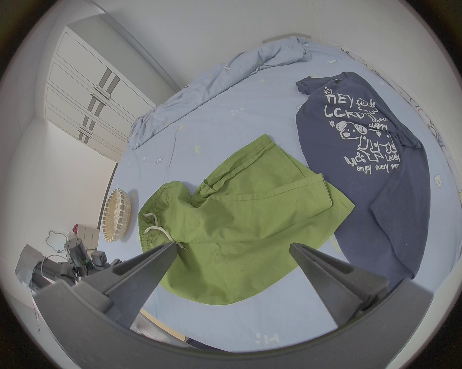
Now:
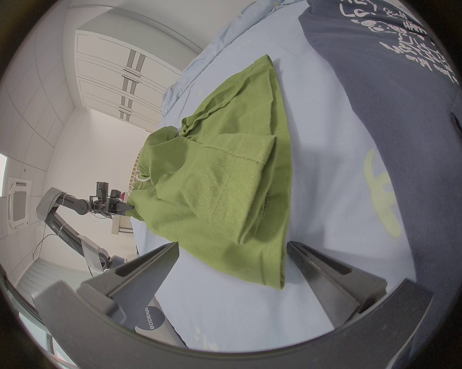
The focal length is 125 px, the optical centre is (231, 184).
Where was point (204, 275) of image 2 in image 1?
[259, 296]
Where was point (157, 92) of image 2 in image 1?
[124, 119]
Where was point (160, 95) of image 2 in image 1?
[126, 122]
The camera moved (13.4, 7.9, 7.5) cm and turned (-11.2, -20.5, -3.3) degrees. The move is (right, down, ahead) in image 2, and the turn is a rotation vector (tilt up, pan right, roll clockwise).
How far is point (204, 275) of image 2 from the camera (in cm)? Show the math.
Match in image 1: (259, 296)
Lens distortion: too large to triangulate
Estimated depth ≈ 11.2 cm
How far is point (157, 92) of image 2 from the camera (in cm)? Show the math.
Match in image 1: (124, 119)
Lens distortion: too large to triangulate
Estimated depth ≈ 118.5 cm
